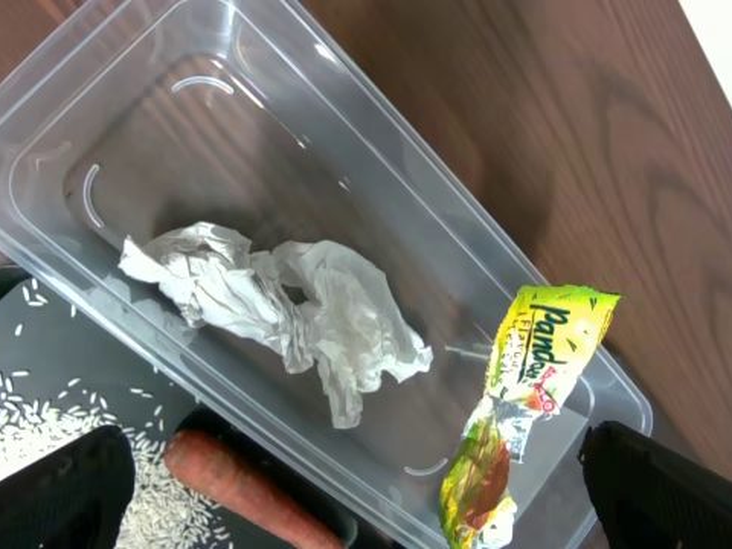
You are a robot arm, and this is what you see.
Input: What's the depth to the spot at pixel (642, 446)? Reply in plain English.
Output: It's roughly 8.2 cm from the lens.
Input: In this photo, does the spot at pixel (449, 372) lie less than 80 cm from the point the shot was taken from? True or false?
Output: True.
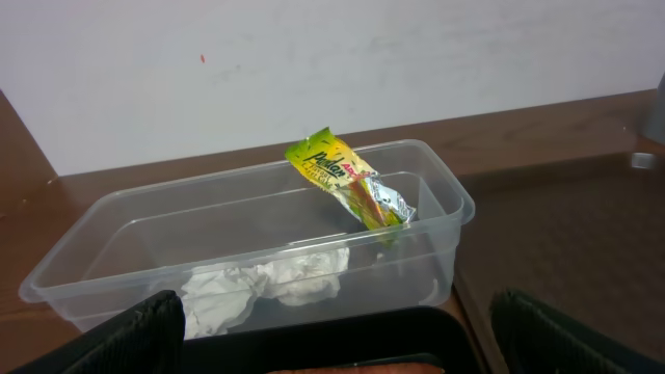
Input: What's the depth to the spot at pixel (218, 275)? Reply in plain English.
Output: It's roughly 22.9 cm from the lens.
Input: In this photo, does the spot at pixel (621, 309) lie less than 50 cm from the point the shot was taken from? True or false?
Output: True.
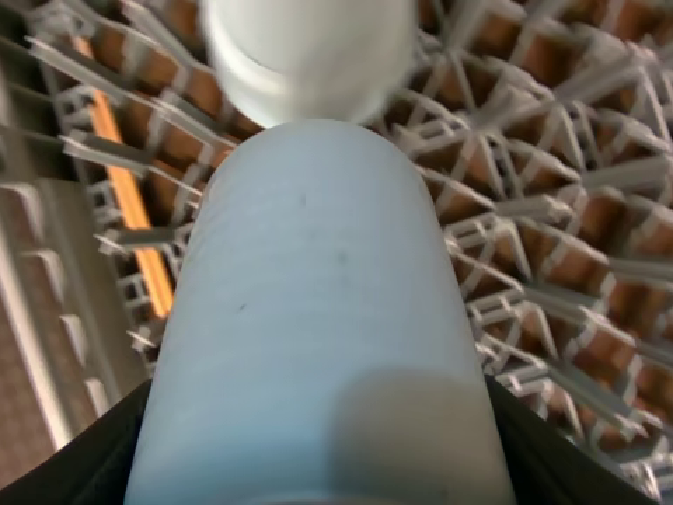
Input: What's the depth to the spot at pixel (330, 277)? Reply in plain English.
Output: It's roughly 7.4 cm from the lens.
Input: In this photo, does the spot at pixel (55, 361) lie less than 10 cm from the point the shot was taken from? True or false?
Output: False.
